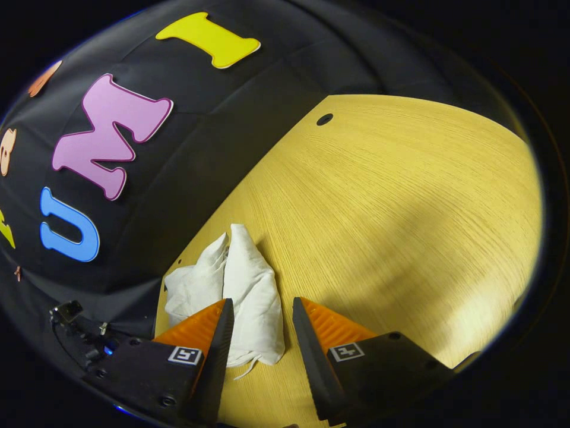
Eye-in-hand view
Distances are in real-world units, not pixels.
Q1. How far does pixel (329, 252) sit from pixel (376, 254)? A rough figure will do.
A1. 72 mm.

Q2. How far does pixel (313, 281) sit from pixel (234, 188)? A rough figure will do.
A2. 508 mm.

Q3. How far does pixel (164, 121) sit from pixel (352, 326)? A rough figure will do.
A3. 625 mm.

Q4. which is nearer, pixel (313, 281) or pixel (164, 121)
A4. Pixel (313, 281).

Q5. Work out how much farther pixel (234, 188) lies from the camera than pixel (352, 326) does. A rough figure will do.
A5. 565 mm.

Q6. I'm trying to figure out if pixel (376, 254) or pixel (329, 252) is closer to the camera. Which?
A6. Pixel (376, 254).

Q7. If I'm looking through this camera, how far away is pixel (305, 327)? A rough figure will do.
A7. 98 mm.

